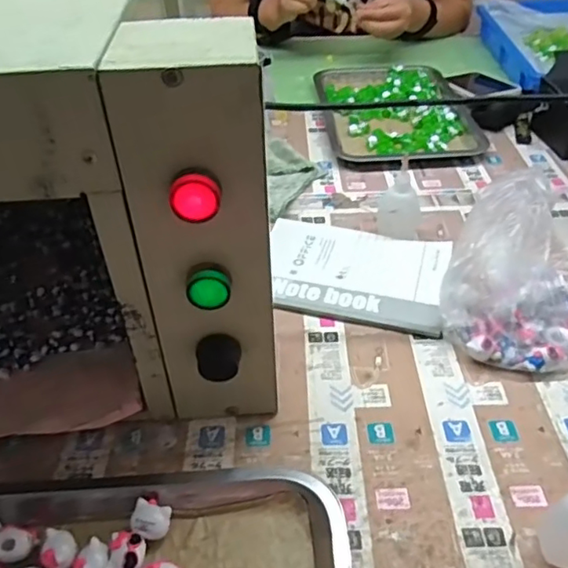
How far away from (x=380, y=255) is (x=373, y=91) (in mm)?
374

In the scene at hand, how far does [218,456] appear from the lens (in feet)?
1.417

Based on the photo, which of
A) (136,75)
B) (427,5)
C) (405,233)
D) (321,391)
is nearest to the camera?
(136,75)

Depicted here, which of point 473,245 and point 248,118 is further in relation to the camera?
point 473,245

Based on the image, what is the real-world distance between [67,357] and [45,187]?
213 millimetres

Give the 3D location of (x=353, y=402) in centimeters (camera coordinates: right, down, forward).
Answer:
(5.7, 9.6, 47.0)

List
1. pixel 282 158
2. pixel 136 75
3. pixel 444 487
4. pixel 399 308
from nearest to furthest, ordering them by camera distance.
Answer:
pixel 136 75, pixel 444 487, pixel 399 308, pixel 282 158

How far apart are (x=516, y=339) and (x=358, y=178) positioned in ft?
1.036

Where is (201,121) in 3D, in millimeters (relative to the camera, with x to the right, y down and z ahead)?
(-43, -85, 302)

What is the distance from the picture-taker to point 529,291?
51.1 centimetres

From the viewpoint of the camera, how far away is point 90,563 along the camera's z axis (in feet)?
1.161

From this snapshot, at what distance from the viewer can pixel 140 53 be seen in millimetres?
301

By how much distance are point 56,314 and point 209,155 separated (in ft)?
0.944

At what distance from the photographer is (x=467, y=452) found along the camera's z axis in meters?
0.434

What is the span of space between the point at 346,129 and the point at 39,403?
55.2 centimetres

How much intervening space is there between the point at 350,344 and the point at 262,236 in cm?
20.1

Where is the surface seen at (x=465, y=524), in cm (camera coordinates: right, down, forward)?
(12.3, 16.3, 39.1)

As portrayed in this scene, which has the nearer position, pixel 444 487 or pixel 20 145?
pixel 20 145

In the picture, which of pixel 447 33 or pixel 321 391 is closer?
pixel 321 391

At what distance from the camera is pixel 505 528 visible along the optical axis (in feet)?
1.277

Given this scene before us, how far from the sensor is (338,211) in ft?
2.233

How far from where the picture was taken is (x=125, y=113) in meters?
0.298

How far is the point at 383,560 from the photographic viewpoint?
0.373m
